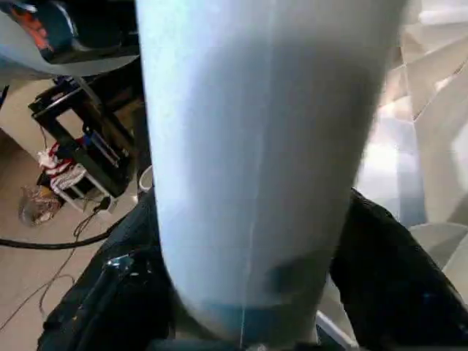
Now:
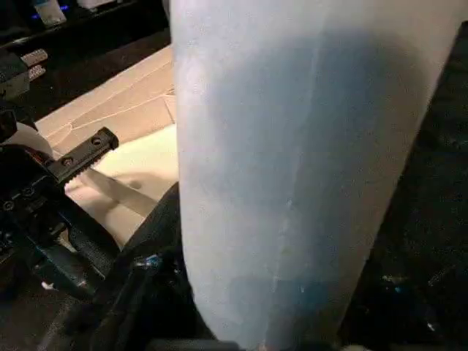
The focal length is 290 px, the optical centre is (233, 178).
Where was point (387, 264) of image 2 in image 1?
on the gripper
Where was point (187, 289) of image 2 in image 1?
on the gripper
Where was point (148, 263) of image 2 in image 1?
on the gripper
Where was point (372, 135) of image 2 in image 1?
moved
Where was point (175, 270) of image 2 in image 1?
on the gripper
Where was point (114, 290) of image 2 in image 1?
on the gripper
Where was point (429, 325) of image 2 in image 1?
on the gripper
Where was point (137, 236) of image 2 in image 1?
on the gripper
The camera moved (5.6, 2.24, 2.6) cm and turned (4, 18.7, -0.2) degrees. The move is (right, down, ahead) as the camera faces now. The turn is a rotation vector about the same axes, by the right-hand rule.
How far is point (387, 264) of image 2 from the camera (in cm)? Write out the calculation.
Match in image 1: it moves with the camera, so can't triangulate
Depth by eye ≈ 6.7 cm
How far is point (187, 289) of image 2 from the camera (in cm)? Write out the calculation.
Match in image 1: it moves with the camera, so can't triangulate
Depth by eye ≈ 6.9 cm
